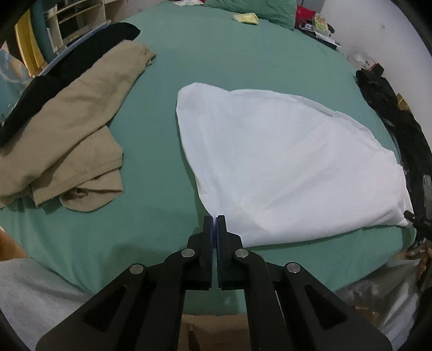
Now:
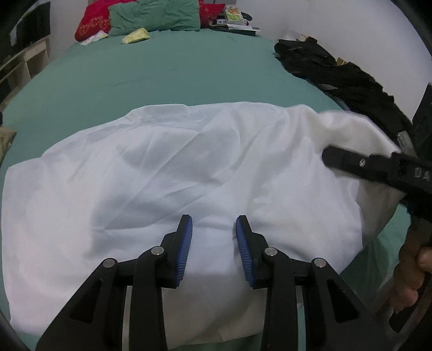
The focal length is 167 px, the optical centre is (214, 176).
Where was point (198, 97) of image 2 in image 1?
[325, 103]
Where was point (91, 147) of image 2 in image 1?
[281, 107]
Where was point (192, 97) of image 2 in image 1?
[322, 101]
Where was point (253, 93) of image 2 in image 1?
[349, 112]
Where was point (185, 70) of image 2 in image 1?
[309, 75]
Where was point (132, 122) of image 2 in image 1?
[302, 104]
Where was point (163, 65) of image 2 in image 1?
[291, 62]
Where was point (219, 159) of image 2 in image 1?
[347, 147]
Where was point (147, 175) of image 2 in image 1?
[323, 141]
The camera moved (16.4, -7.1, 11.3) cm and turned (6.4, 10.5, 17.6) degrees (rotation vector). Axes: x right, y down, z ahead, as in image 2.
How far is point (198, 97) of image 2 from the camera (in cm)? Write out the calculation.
Match in image 1: (325, 103)
Lens distortion: too large to triangulate
Estimated depth ≈ 23.6 cm
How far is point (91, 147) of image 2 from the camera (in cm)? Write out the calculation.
Match in image 1: (281, 107)
Lens distortion: too large to triangulate
Estimated depth ≈ 14.6 cm
